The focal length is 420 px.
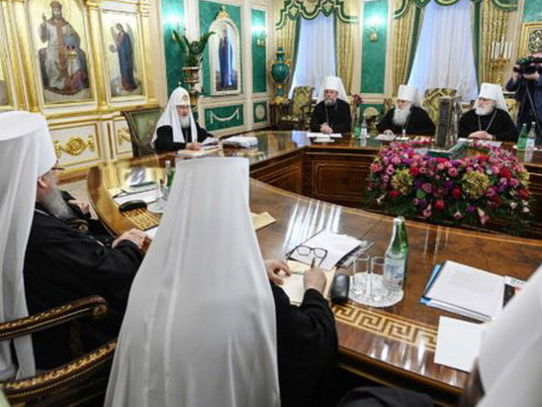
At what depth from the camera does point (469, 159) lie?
2.65m

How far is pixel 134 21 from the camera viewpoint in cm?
704

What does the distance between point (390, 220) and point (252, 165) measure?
1.68 metres

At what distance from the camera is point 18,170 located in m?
1.60

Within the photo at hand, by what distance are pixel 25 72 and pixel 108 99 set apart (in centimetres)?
129

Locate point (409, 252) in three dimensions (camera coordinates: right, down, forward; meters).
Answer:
(0.63, 0.22, 1.89)

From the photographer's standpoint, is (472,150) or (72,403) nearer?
(72,403)

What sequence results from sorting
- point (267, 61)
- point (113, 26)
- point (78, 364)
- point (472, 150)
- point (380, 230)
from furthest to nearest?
point (267, 61) → point (113, 26) → point (472, 150) → point (380, 230) → point (78, 364)

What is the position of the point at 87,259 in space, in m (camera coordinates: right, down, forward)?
(-0.74, 0.23, 1.68)

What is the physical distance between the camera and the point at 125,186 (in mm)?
2969

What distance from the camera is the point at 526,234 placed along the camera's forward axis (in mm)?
3702

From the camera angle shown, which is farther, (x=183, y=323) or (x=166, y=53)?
(x=166, y=53)

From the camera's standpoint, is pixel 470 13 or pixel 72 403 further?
pixel 470 13

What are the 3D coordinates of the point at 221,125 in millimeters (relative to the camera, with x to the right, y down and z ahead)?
(-1087, -1697, 9076)

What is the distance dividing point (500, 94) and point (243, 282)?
4776 millimetres

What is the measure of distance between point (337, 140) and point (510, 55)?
14.6 ft

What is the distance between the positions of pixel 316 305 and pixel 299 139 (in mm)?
3686

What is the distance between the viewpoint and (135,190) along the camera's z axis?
2.84 m

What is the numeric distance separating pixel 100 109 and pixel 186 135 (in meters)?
2.95

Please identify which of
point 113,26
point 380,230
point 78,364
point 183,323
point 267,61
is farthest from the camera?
point 267,61

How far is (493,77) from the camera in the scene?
24.2 ft

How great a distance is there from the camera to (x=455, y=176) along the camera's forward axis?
260 centimetres

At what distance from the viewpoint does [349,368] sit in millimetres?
1315
